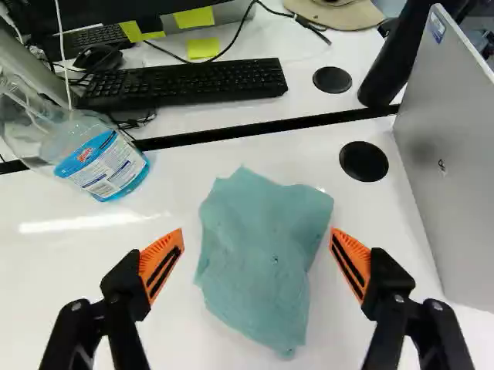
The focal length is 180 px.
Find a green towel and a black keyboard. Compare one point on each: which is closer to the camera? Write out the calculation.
Green towel: at (265, 227), depth ≈ 26.6 cm
Black keyboard: at (252, 79), depth ≈ 39.9 cm
Compare the depths: 26.6 < 39.9
Closer to the camera: green towel
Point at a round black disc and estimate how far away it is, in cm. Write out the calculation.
Location: (364, 162)
Opposite edges: (341, 150), (386, 173)
Size in pixels = √((386 - 341)² + (173 - 150)²) = 51 px
True size ≈ 9.0 cm
Depth = focal length × true size / size in pixels = 180 × 9.0 / 51 = 31.8 cm
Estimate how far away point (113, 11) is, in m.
0.29
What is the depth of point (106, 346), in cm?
25.0
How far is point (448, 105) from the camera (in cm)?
20.1
